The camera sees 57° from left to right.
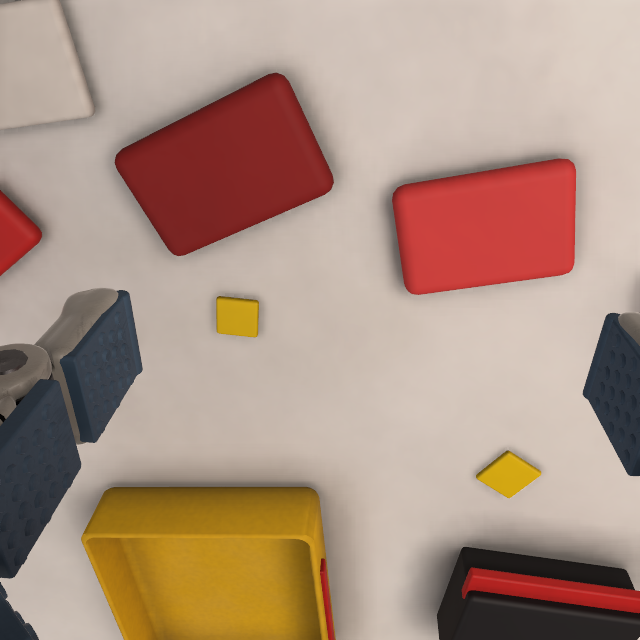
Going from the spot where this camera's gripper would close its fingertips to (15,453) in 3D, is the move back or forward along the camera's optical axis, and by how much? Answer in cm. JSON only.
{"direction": "back", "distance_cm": 4.4}

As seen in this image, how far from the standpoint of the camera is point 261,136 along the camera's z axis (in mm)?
315

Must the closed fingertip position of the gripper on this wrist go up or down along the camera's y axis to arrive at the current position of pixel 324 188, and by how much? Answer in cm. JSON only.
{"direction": "up", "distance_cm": 7.7}

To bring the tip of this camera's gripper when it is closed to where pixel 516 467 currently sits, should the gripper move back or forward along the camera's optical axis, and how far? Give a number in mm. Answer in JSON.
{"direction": "forward", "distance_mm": 301}

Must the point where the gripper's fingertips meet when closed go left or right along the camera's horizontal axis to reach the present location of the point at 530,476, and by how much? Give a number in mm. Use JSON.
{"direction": "right", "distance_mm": 148}

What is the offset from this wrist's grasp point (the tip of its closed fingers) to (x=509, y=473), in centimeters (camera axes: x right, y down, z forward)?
(13.2, 11.0, 30.5)

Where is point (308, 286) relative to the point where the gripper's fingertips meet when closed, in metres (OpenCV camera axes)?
(-0.017, -0.026, 0.241)

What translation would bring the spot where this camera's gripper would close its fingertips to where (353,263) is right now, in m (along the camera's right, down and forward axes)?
(0.011, -0.040, 0.230)

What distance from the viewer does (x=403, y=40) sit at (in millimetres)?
303

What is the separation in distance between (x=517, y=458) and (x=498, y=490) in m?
0.034

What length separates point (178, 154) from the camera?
32.4cm

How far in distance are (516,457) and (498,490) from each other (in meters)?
0.035

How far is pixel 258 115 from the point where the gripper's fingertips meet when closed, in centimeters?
20.7

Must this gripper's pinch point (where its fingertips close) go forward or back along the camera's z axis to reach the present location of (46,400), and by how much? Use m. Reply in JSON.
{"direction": "back", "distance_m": 0.036}

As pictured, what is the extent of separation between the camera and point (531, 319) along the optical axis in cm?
38.1

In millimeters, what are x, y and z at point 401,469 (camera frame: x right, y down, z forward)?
(63, 115, 457)

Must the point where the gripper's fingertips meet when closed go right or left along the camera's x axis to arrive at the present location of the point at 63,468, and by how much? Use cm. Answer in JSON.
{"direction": "left", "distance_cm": 5.7}

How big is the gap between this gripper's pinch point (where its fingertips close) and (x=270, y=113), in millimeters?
206

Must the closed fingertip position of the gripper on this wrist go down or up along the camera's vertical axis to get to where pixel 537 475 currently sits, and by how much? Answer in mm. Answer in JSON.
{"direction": "down", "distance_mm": 111}

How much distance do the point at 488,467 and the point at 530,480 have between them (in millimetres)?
34
